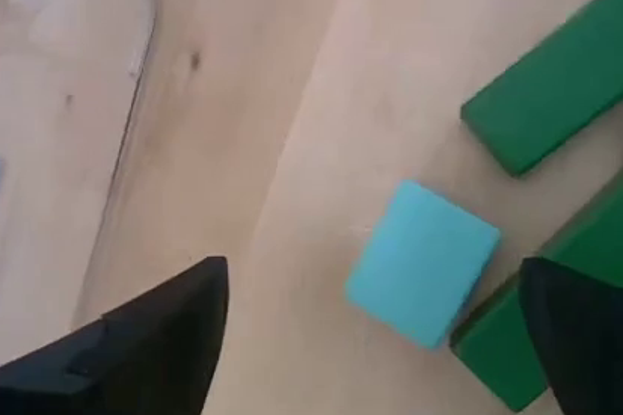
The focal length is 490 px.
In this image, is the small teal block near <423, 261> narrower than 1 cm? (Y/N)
N
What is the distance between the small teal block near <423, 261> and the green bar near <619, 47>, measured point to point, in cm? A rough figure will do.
It's about 7 cm.
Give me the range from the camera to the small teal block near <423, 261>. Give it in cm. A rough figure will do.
I'd say 13 cm.
